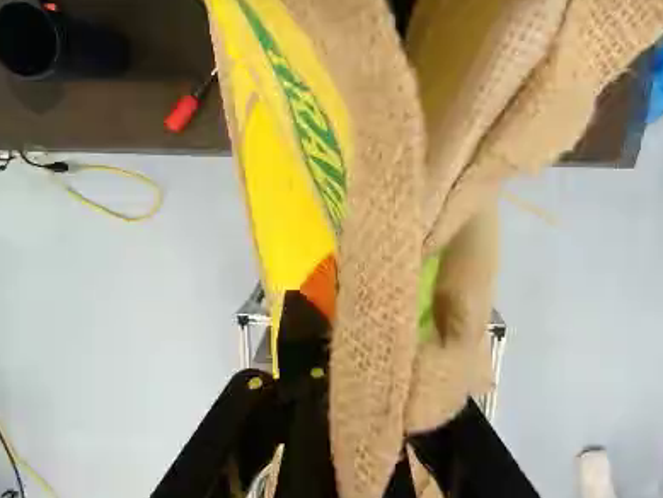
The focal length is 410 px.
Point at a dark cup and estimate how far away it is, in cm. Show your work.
Position in the image: (38, 41)
Opposite edges: (59, 11), (59, 75)
Apparent size = 75 - 11 = 64 px
Real size: about 7.7 cm
Distance = focal length * real size / apparent size = 410 * 7.7 / 64 = 49.3 cm
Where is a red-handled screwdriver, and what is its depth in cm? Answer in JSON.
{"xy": [181, 115], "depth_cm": 64.5}
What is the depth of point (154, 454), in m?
1.69
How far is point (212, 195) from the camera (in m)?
1.40
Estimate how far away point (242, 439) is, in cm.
11.3
